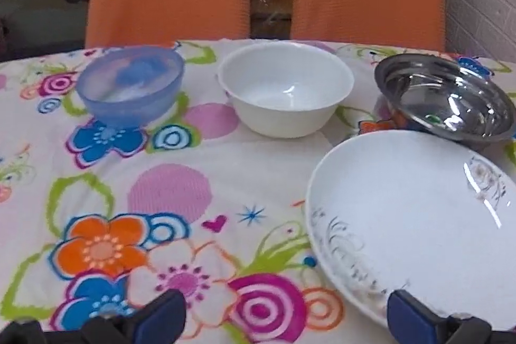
Depth-wise, the steel bowl at [445, 101] or the patterned white plate at [427, 224]: which comes first? The patterned white plate.
Depth-wise, the flowered tabletop at [20, 176] or the blue plastic bowl at [131, 84]: which comes first? The flowered tabletop.
Would you say the white bowl at [285, 94] is wider than 200 millimeters? Return a boolean. False
Let me know the depth of the white bowl at [285, 94]. Roughly 374 millimeters.
Based on this photo, what's the distance between the flowered tabletop at [20, 176] and the patterned white plate at [427, 224]? Roughly 341 millimeters.
